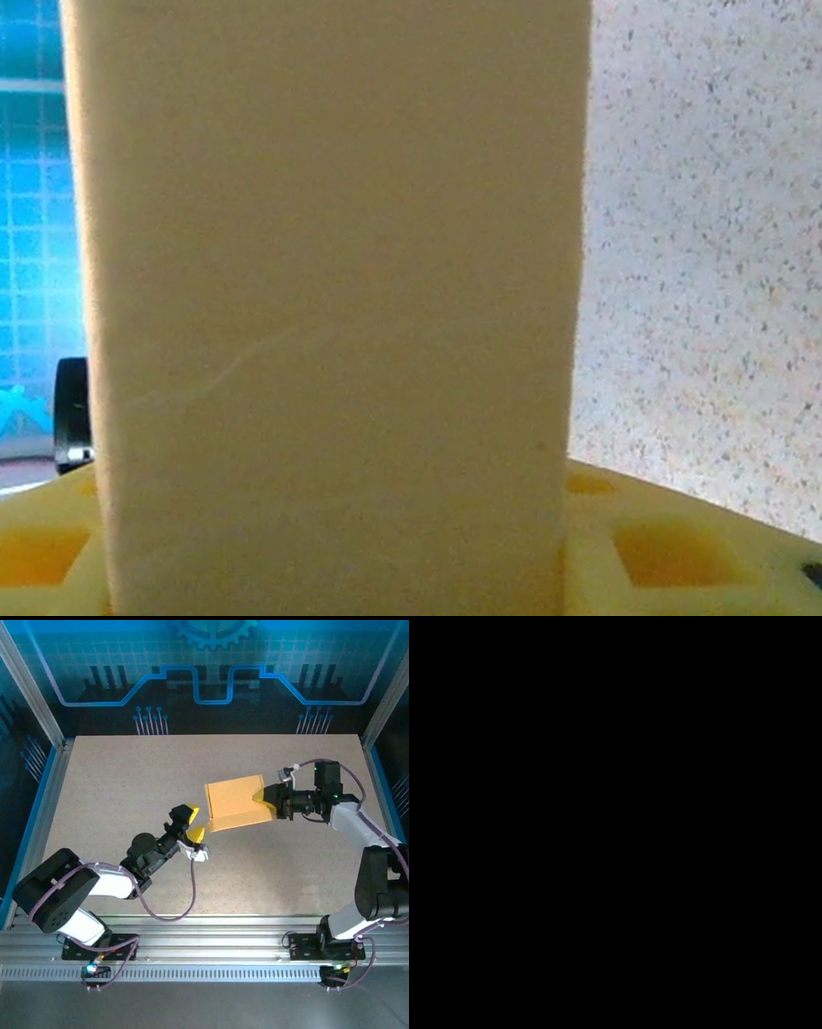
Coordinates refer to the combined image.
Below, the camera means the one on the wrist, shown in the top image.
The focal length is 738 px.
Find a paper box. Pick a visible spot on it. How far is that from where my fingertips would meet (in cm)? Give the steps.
Where the fingertips would meet: pixel (345, 484), depth ≈ 9.3 cm
Paper box: pixel (323, 223), depth ≈ 5.7 cm
Forward = object depth - fingertip depth = 5.7 - 9.3 = -3.6 cm
Right of the fingertips ≈ -0.2 cm
Down from the fingertips ≈ -3.4 cm
Total distance = sqrt(forward^2 + right^2 + down^2) = sqrt((-3.6)^2 + (-0.2)^2 + (-3.4)^2) = 5.0 cm
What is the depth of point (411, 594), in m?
0.063
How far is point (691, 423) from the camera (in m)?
0.319
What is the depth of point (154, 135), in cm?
5.5
